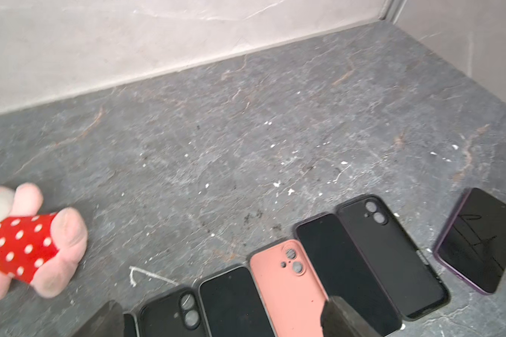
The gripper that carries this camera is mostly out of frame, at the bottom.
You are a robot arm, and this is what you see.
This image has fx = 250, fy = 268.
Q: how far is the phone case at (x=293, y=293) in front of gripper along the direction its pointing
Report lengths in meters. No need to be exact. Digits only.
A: 0.16
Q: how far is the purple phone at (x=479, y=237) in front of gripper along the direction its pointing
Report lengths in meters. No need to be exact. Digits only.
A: 0.22
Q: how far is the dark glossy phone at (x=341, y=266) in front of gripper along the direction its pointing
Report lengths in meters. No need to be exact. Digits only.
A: 0.18
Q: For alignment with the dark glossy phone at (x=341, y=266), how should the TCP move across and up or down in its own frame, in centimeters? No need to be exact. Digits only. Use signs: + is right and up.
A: 15, -16
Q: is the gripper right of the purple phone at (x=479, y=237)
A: no
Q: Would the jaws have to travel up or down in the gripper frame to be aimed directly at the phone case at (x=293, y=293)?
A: down
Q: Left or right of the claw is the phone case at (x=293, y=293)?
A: right
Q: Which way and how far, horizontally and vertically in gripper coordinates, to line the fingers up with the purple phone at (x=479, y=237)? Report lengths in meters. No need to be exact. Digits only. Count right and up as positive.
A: 0.36, -0.15
